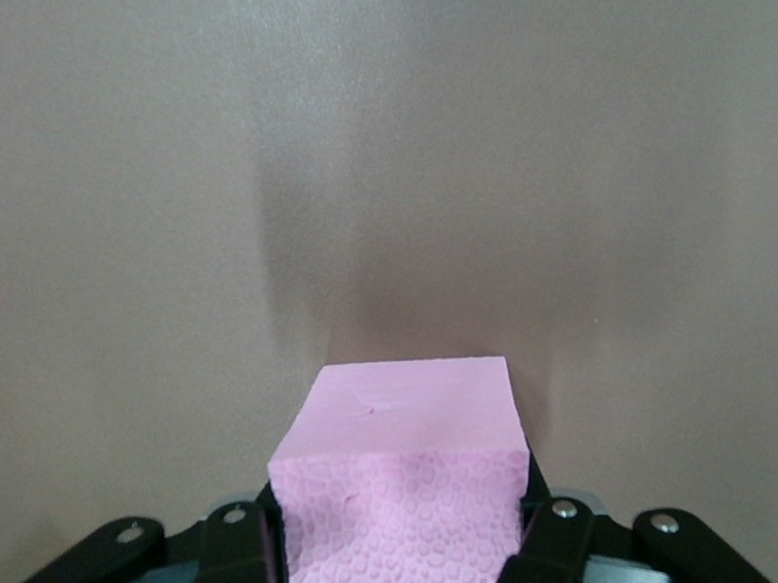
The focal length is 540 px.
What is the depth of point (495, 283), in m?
0.173
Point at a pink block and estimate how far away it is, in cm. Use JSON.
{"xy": [399, 465], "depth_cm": 11.7}
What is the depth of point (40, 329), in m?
0.171
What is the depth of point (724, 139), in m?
0.166
